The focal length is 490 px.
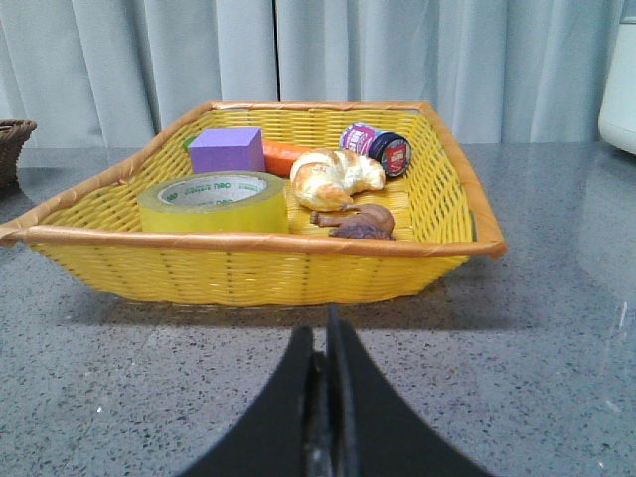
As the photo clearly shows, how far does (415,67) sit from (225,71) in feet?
0.92

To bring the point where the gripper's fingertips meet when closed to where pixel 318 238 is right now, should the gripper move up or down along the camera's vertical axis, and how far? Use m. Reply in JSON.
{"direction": "up", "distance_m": 0.025}

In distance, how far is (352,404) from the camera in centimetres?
7.8

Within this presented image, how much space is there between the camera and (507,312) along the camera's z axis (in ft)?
1.01

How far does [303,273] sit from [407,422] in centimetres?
21.7

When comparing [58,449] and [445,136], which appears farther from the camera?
[445,136]

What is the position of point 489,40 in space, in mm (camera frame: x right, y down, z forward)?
(242, -259, 684)

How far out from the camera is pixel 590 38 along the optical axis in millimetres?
677

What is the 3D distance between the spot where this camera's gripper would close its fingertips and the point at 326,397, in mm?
21

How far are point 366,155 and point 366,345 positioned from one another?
0.941 ft

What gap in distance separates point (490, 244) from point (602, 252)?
0.588 feet

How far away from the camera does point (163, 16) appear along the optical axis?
701 millimetres

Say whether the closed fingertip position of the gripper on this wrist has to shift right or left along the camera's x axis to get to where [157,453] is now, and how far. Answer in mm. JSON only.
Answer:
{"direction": "left", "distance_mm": 71}

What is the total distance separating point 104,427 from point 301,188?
0.905ft

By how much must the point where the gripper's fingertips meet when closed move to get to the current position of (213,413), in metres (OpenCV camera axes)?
(-0.051, 0.057, 0.118)

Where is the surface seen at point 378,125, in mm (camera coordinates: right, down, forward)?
(79, -126, 612)

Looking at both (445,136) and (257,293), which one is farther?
(445,136)

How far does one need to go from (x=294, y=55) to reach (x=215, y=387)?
1.862ft

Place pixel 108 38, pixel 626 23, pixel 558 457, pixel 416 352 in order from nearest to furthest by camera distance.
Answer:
pixel 558 457, pixel 416 352, pixel 626 23, pixel 108 38

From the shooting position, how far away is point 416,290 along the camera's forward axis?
0.31m

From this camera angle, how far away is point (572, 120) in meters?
0.72

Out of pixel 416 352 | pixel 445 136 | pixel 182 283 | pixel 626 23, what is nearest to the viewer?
pixel 416 352

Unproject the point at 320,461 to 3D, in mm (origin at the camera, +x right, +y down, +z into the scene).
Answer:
(1, 42, 89)

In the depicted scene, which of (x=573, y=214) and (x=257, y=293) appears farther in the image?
(x=573, y=214)

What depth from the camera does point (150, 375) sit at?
262 millimetres

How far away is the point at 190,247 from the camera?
0.894 ft

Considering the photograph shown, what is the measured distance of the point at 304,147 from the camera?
55.0 cm
